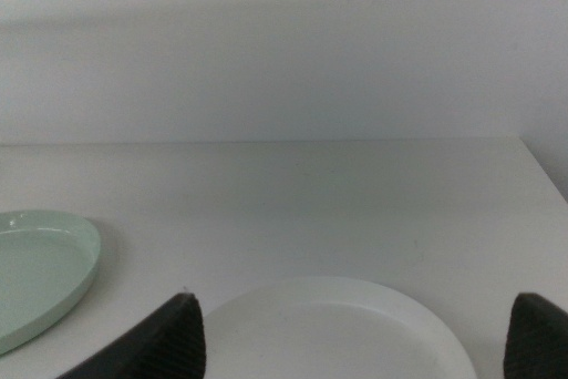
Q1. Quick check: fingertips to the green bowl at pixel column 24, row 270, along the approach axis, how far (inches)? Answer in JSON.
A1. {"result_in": 10.3}

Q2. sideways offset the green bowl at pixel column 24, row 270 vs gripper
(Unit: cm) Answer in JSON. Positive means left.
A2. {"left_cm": 25.5}

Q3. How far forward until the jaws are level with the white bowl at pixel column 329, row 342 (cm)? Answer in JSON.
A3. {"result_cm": 17.5}

